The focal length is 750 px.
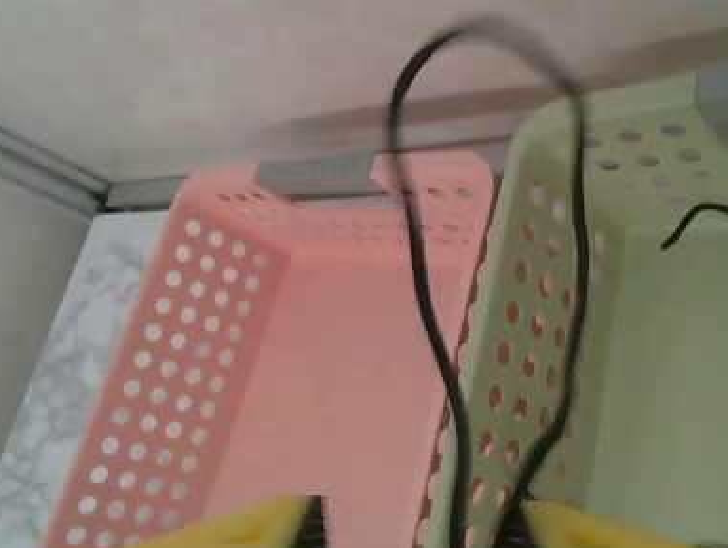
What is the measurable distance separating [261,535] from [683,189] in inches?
8.76

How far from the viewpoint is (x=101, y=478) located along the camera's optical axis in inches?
15.19

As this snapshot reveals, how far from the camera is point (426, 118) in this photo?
39.2cm

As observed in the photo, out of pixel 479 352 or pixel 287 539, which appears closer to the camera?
pixel 287 539

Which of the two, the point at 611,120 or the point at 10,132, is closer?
the point at 611,120

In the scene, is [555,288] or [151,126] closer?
[555,288]

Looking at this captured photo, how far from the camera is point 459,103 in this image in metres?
0.366

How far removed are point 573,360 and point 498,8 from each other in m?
0.139

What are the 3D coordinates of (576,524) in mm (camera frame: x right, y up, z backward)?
(23, -27, -81)

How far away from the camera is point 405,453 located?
347 mm

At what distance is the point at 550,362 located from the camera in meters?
0.273

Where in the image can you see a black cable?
(460, 472)

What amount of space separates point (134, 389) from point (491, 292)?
222mm

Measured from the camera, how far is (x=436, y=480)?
0.240 m

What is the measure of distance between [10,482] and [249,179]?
0.368 meters

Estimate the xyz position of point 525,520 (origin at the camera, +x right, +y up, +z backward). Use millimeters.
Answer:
(18, -27, -81)

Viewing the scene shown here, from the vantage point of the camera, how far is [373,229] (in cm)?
36.7

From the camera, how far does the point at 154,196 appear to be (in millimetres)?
617
